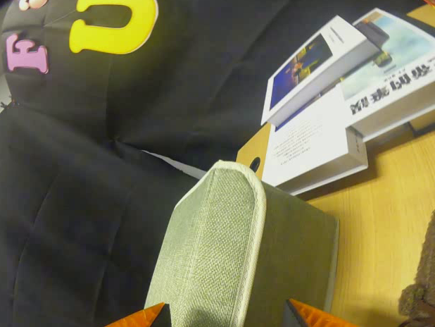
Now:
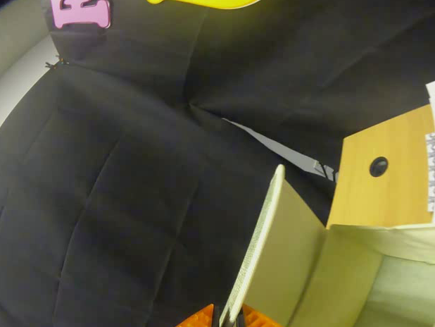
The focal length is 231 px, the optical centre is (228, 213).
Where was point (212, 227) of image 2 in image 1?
[137, 246]
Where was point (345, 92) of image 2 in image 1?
[226, 109]
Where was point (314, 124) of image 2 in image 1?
[210, 143]
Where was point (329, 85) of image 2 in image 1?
[212, 106]
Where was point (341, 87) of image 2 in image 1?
[221, 105]
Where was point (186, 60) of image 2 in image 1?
[105, 100]
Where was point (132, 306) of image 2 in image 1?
[75, 322]
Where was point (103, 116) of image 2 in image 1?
[46, 154]
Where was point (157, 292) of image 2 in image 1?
[95, 307]
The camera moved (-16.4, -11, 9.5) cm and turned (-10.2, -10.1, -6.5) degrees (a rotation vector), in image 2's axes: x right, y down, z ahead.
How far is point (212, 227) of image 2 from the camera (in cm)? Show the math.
Same point in image 1: (137, 246)
Lens distortion: too large to triangulate
Depth by eye ~ 89.9 cm
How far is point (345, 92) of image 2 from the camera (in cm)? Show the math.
Same point in image 1: (226, 109)
Lens distortion: too large to triangulate
Depth by eye ~ 49.3 cm
